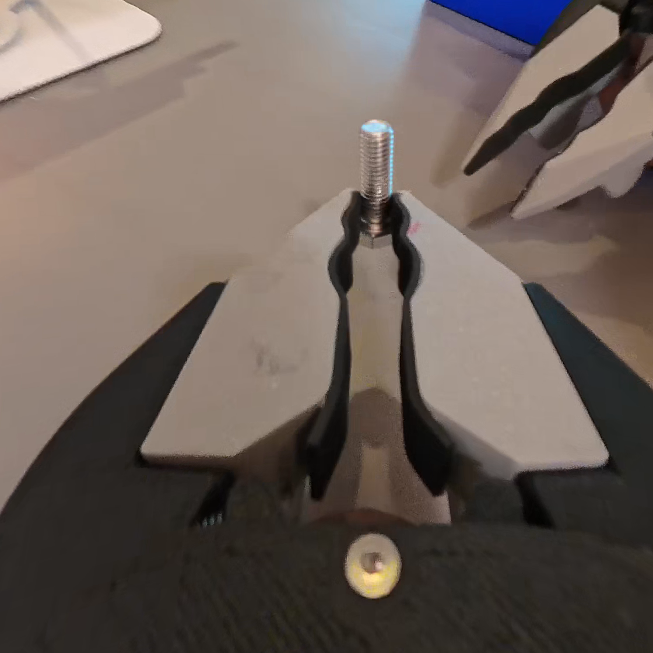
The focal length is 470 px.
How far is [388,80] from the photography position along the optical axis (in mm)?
314

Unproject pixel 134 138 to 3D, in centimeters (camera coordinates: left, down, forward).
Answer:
(11.0, -11.3, 27.0)

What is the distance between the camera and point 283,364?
8.2cm

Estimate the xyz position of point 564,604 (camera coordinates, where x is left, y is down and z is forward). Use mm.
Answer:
(-24, 27, 51)

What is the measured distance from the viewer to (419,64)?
327 mm

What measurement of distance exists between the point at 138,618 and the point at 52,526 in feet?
0.063

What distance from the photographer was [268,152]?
26.9 centimetres

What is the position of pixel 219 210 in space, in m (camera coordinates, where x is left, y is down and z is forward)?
(0.054, -0.064, 0.245)

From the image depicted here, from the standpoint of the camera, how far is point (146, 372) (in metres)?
0.083

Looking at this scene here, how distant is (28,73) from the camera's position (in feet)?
0.954

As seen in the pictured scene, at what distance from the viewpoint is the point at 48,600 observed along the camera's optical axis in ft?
0.200

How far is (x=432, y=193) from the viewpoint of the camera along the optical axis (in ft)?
0.844

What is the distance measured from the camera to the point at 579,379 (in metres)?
0.074

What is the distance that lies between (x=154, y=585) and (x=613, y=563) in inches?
1.89

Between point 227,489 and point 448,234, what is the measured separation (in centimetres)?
7.0
